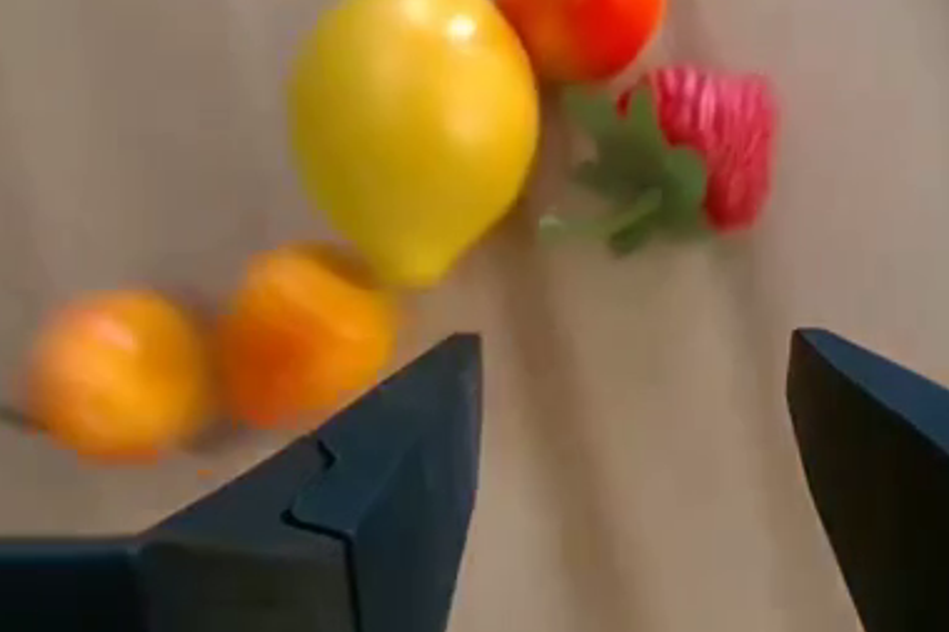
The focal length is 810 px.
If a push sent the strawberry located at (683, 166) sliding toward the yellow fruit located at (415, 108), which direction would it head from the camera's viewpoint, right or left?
left
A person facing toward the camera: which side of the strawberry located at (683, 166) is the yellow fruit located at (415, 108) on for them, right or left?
right
